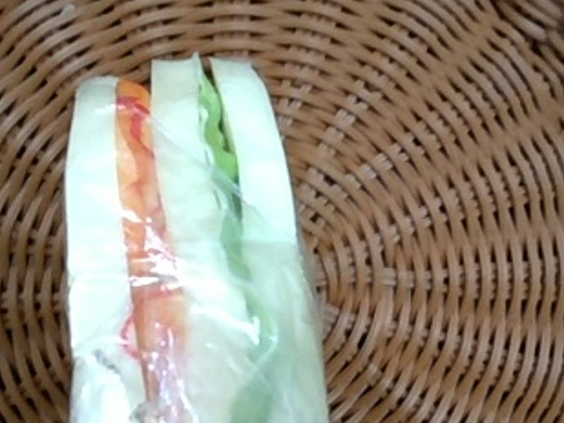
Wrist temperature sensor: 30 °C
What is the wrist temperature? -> The wrist temperature sensor reads 30 °C.
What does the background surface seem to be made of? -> It seems to be made of woven wicker or a similar basket material.
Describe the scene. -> A sandwich with white bread and orange and green fillings is wrapped in clear plastic. It lies on a brown woven surface with a circular pattern, toward the left side of the view.
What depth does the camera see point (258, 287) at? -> 145 mm.
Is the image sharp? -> No, the image looks rather soft and low in resolution.
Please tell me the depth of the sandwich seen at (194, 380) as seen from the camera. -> 129 mm.
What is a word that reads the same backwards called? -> A palindrome
